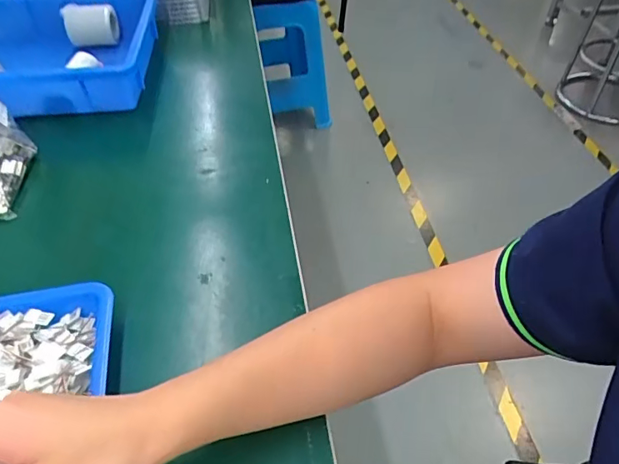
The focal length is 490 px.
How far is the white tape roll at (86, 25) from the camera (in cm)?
70.1
